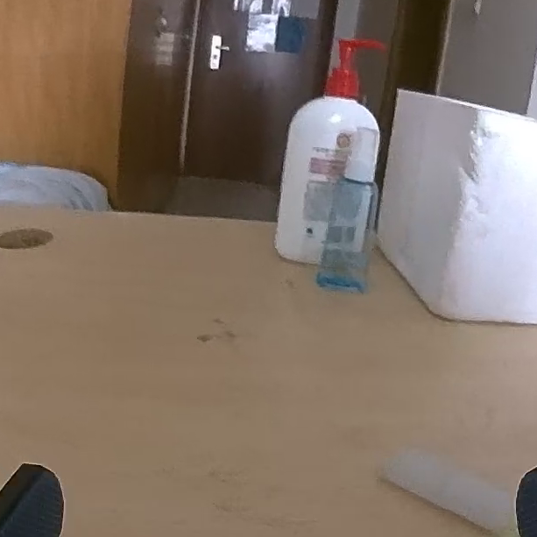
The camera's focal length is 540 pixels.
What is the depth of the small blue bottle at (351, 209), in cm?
42.5
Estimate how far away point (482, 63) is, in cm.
180.7
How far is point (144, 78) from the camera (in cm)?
183.2
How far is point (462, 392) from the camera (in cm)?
31.1
